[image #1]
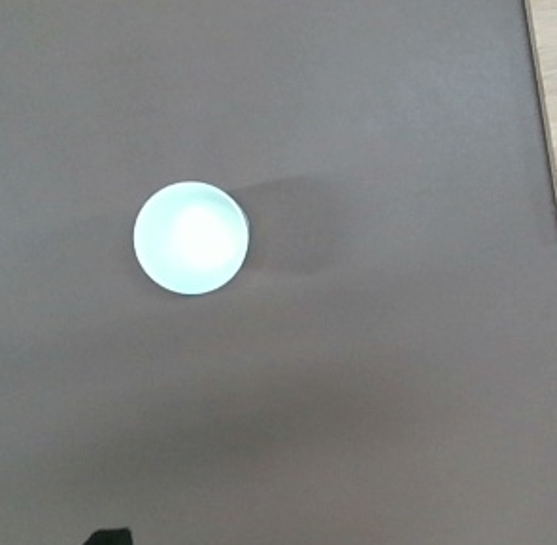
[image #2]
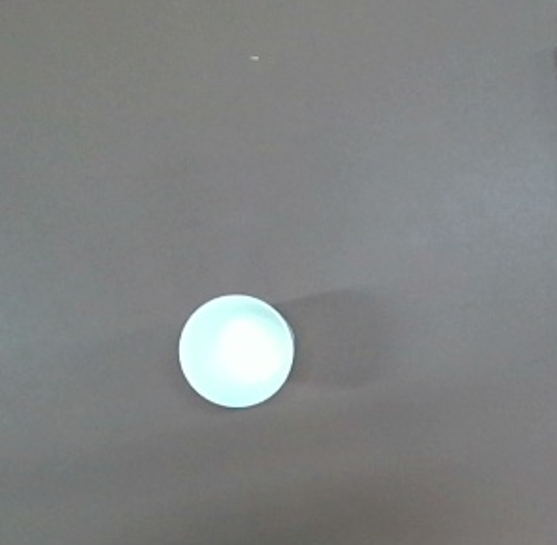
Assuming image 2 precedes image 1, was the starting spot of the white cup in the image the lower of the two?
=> Yes.
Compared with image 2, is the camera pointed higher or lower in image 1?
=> Lower.
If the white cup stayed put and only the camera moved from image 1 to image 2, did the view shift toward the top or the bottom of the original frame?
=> The top.
